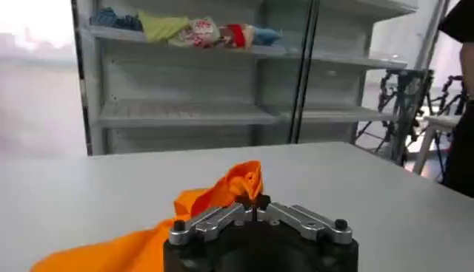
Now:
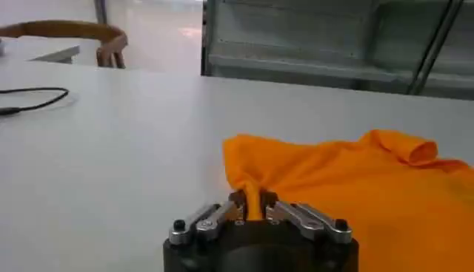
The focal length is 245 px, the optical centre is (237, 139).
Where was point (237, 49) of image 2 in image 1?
[130, 109]
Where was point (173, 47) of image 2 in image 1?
[64, 108]
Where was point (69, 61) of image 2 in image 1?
out of view
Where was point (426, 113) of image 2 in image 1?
[278, 168]
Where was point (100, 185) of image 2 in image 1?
out of view
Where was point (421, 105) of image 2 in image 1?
[276, 159]
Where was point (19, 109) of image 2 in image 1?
out of view
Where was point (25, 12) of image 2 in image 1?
out of view
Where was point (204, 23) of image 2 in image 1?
[86, 89]
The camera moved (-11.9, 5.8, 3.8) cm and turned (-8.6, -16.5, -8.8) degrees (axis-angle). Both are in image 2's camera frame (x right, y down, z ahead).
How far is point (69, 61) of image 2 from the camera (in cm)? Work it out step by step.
In image 1: out of view, so can't triangulate
Estimated depth ≈ 72.5 cm
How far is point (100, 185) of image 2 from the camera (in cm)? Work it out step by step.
In image 1: out of view, so can't triangulate
Estimated depth ≈ 21.4 cm
